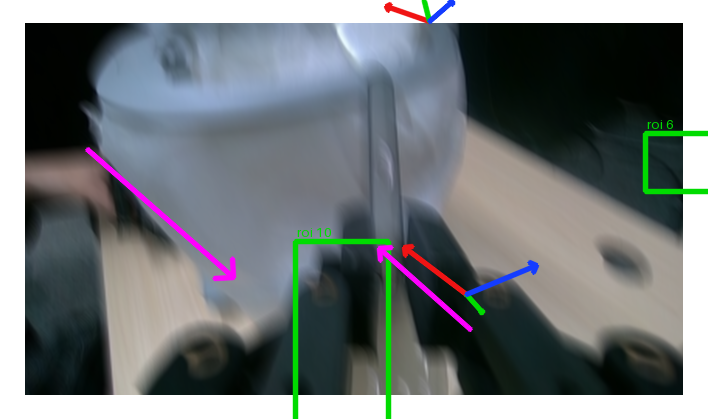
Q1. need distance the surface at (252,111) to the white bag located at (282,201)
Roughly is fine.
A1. 55 mm.

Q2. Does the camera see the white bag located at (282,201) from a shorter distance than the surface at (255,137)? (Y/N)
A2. N.

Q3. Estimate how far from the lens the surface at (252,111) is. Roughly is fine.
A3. 150 mm.

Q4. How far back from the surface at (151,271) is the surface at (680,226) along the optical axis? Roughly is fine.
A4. 899 mm.

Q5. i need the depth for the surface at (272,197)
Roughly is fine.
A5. 184 mm.

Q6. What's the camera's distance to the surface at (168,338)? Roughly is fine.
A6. 325 mm.

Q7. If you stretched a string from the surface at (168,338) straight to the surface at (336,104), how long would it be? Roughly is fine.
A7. 297 mm.

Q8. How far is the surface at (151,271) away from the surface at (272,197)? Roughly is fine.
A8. 283 mm.

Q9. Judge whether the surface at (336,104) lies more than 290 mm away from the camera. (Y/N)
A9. N.

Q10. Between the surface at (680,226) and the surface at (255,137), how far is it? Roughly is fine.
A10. 1718 mm.

